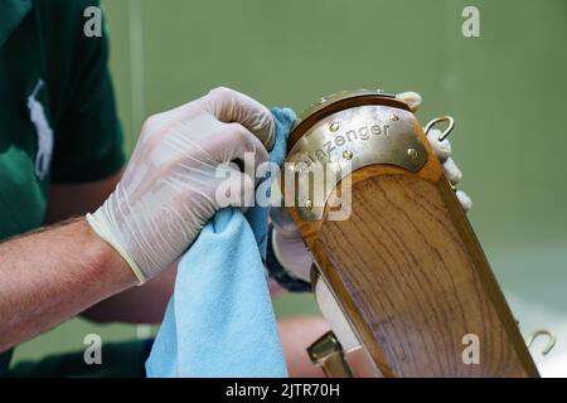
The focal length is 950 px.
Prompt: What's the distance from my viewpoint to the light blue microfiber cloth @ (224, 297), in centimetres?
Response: 75.8 centimetres

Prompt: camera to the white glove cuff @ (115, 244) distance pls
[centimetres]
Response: 84.3 centimetres

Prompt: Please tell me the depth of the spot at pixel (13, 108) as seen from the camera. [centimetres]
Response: 110.7 centimetres

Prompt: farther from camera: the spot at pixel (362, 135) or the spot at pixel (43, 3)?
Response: the spot at pixel (43, 3)

